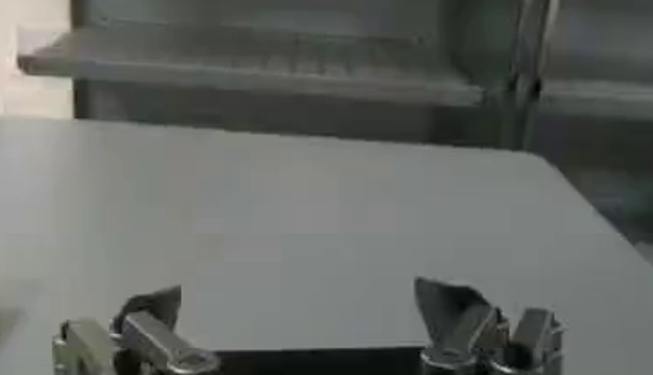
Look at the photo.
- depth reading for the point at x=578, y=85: 1.226m
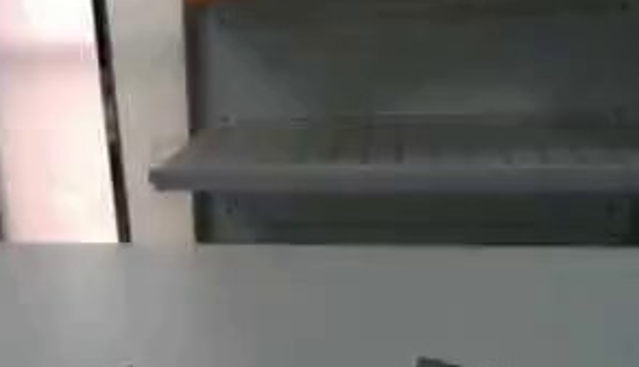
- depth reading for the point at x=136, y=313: 0.518m
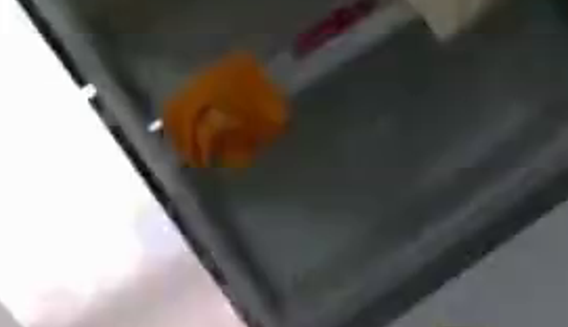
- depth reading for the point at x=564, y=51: 1.543m
